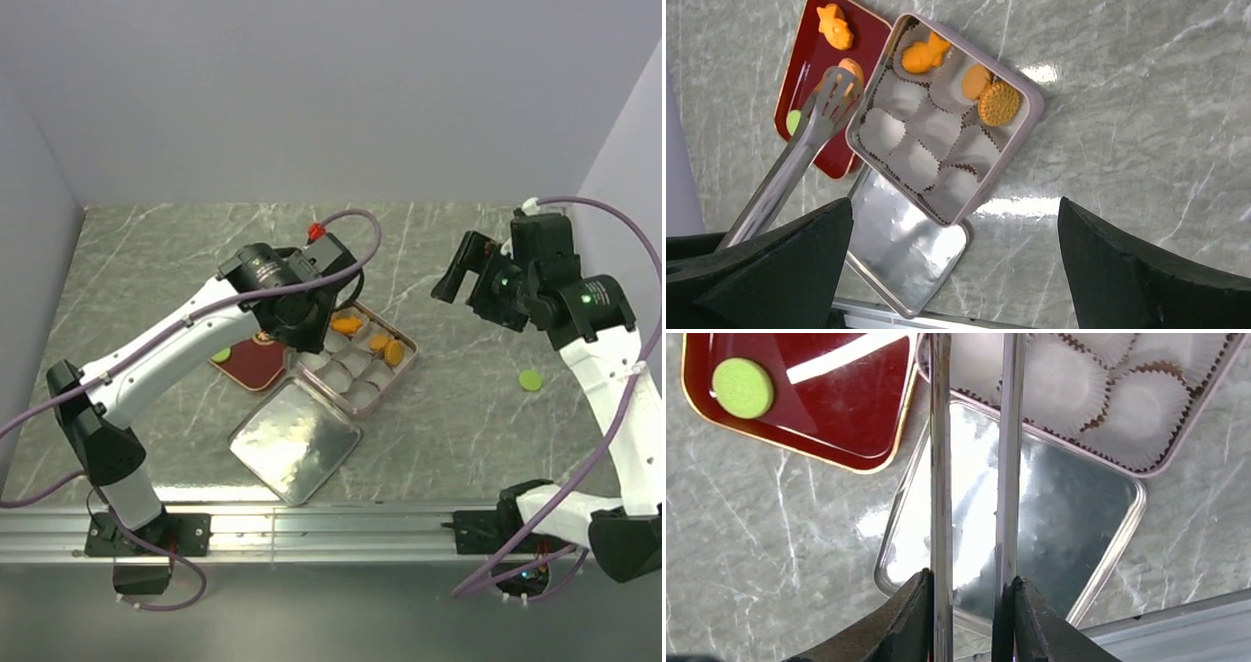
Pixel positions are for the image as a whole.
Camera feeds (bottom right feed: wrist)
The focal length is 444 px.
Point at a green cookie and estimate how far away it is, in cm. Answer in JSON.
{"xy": [743, 386], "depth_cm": 33.3}
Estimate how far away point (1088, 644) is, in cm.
8.9
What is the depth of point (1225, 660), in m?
0.415
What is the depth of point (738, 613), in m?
0.427
